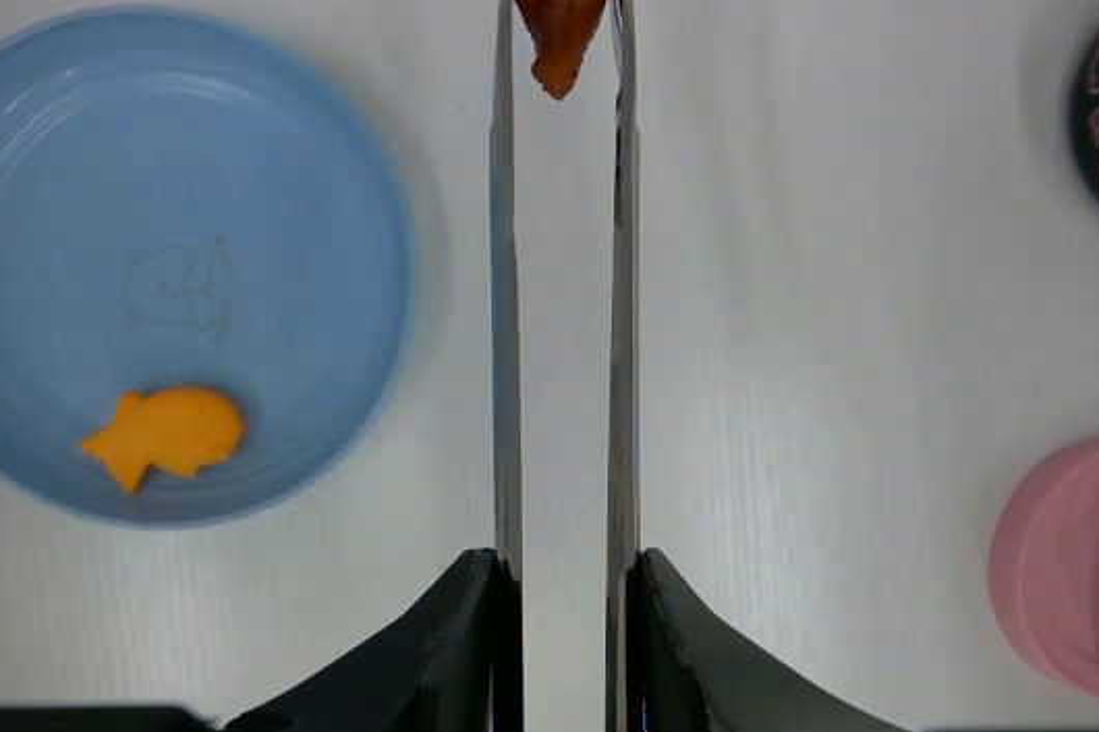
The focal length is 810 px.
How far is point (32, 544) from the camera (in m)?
0.337
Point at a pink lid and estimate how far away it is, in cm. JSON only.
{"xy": [1075, 552], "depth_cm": 36.8}
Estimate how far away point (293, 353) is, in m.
0.337
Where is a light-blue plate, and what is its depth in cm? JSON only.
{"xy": [144, 204], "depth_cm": 32.7}
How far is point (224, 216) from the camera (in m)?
0.331
